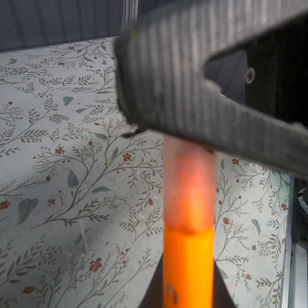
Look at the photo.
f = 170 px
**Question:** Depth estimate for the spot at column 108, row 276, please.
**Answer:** About 21.9 cm

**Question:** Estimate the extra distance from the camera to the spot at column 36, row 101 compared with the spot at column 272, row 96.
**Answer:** About 32.2 cm

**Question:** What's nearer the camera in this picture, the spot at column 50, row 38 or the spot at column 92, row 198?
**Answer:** The spot at column 92, row 198

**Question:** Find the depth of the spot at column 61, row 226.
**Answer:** About 24.8 cm

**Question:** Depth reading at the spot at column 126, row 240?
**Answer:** About 24.5 cm

